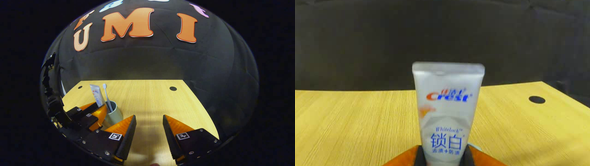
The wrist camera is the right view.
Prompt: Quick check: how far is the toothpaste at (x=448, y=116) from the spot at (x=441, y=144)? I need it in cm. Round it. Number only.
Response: 3

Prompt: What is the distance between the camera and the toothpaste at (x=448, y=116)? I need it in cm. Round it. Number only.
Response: 11

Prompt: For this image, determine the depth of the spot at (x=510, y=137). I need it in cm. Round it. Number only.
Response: 36

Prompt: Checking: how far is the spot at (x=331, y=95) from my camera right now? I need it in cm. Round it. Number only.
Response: 52

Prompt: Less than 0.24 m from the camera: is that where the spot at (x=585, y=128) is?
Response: No.

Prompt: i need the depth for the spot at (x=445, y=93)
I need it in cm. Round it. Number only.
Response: 10

